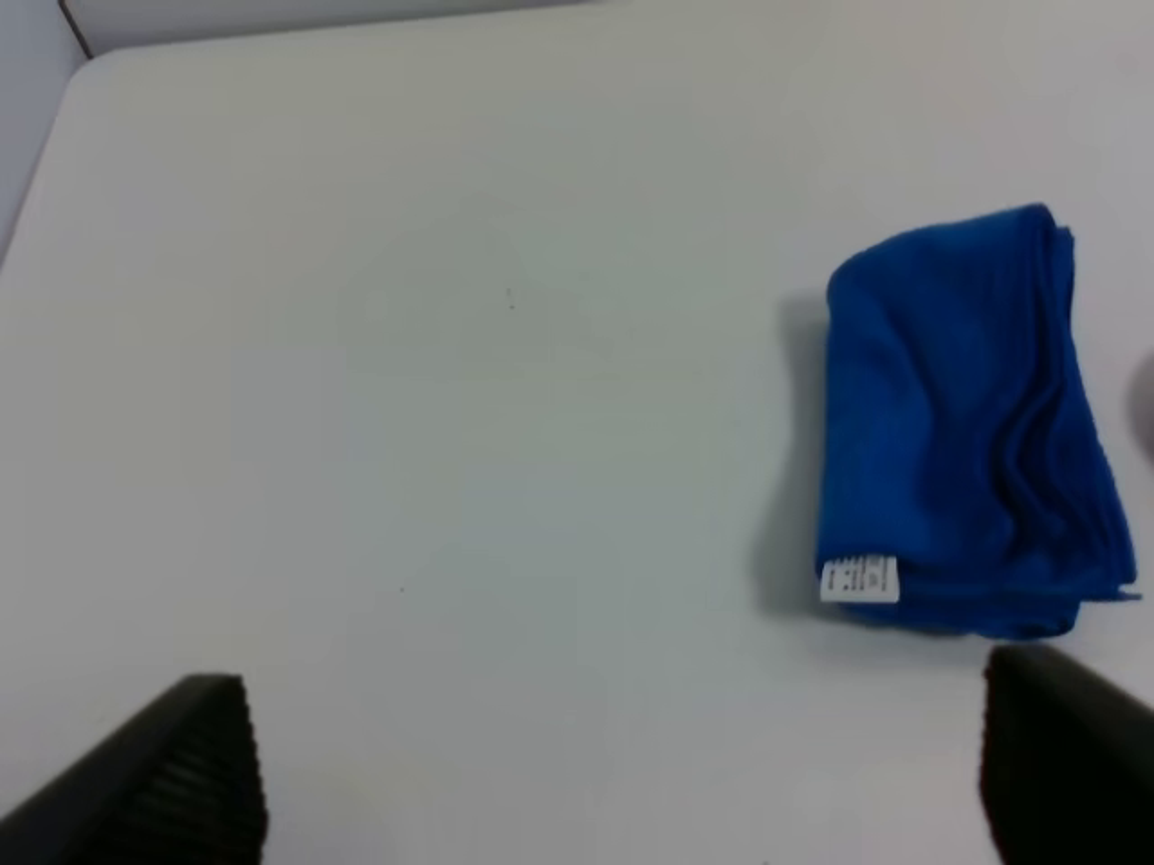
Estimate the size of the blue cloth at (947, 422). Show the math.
Actual span ≈ 14.1 cm
Edges: (911, 231), (989, 634)
Span in pixels = √((989 − 911)² + (634 − 231)²) = 410 px
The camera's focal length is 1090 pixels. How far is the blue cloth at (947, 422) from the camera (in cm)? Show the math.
Depth = focal length × actual span / span in pixels = 1090 × 14.1 / 410 = 37.5 cm
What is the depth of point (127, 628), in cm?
40.5
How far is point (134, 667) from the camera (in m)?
0.396
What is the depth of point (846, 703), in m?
0.354
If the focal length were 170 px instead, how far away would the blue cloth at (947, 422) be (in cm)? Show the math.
Depth = focal length × actual span / span in pixels = 170 × 14.1 / 410 = 5.8 cm
